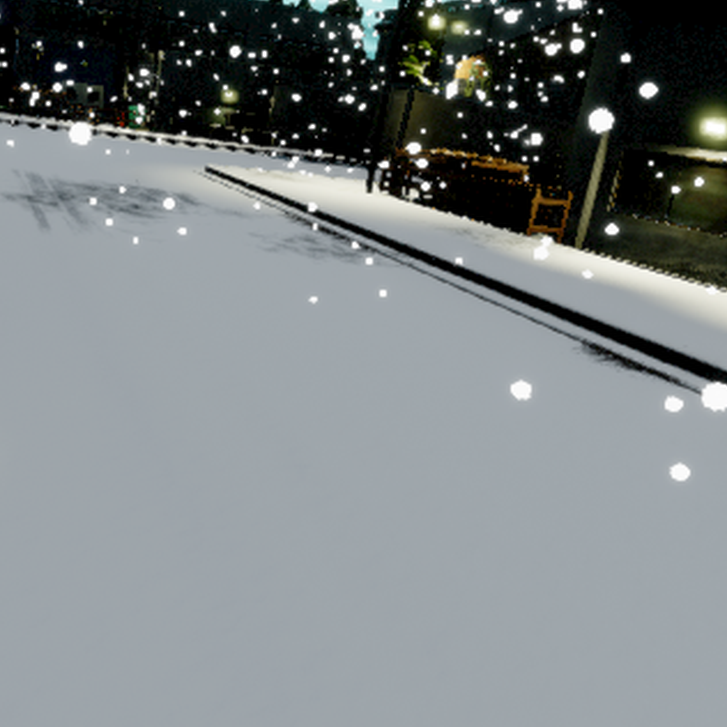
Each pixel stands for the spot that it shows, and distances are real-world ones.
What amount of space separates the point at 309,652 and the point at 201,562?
0.79 meters

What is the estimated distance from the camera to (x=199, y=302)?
881cm

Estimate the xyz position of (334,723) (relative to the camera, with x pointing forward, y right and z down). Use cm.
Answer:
(314, -15, 145)

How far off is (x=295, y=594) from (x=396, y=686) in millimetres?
688

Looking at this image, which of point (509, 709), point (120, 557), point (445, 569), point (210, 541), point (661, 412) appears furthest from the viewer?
point (661, 412)

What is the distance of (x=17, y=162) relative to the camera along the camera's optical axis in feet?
65.5

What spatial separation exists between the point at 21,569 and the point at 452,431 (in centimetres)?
380

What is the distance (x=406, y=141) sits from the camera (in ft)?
99.2

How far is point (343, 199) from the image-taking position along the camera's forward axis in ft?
70.1

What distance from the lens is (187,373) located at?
21.2 feet

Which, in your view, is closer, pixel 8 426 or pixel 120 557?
pixel 120 557

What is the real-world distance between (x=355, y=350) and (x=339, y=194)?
15301mm

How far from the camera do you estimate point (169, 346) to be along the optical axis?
711cm

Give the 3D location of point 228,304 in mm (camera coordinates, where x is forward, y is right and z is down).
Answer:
(9004, -1707, -749)

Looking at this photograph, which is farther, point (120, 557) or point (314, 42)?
point (314, 42)

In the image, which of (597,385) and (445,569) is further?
(597,385)

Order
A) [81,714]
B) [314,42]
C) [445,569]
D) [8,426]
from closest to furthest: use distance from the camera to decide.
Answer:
[81,714]
[445,569]
[8,426]
[314,42]

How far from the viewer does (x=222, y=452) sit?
5149 mm

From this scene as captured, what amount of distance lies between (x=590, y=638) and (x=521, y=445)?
2.45 meters

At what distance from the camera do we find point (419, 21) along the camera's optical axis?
53.5 metres

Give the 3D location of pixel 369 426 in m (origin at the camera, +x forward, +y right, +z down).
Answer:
(6.16, 0.00, 0.49)

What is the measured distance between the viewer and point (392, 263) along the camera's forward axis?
13.8 meters

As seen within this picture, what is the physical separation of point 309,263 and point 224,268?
191 centimetres
